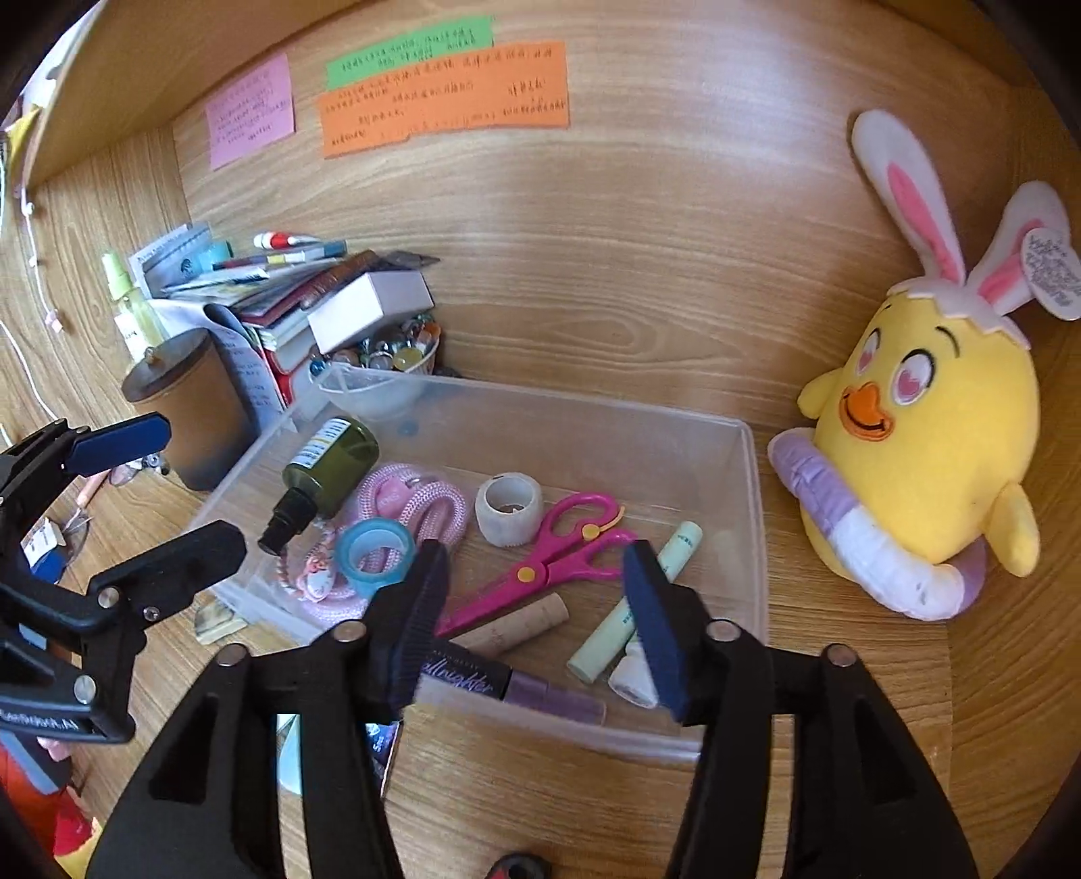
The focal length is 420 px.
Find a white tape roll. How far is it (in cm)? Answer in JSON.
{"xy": [508, 505], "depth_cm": 24.1}
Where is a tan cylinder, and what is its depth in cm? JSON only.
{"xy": [182, 379], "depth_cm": 21.7}
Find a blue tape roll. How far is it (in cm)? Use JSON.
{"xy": [377, 532], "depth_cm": 19.1}
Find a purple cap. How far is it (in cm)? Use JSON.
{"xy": [527, 691], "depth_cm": 15.0}
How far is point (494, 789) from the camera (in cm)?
14.0
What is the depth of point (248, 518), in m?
0.193
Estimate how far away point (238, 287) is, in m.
0.231
